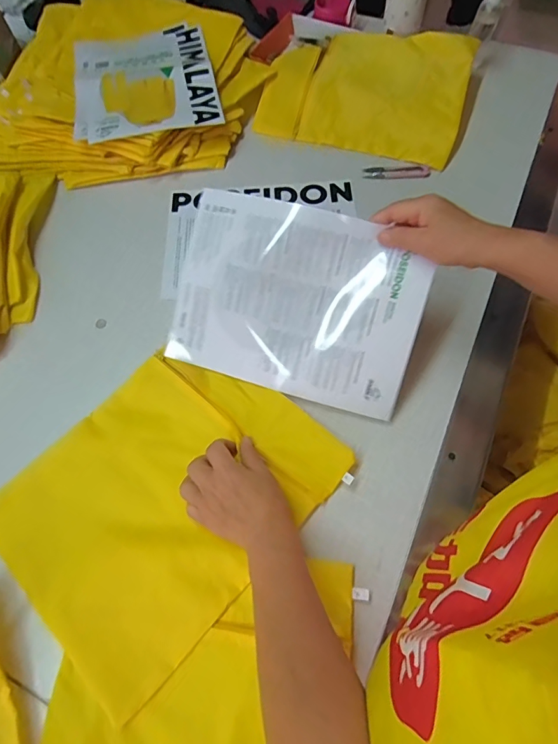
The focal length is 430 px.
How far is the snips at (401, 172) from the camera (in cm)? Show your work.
Endpoints: (362, 173), (430, 171)
Actual size ~ 10.7 cm
Size in pixels = sqrt((430 - 362)**2 + (173 - 171)**2) = 68 px
Depth = focal length * actual size / size in pixels = 430 * 10.7 / 68 = 67.7 cm
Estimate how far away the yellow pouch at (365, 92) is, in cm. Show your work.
Endpoints: (259, 101), (465, 101)
Actual size ~ 34.7 cm
Size in pixels = 465 - 259 = 206 px
Depth = focal length * actual size / size in pixels = 430 * 34.7 / 206 = 72.4 cm
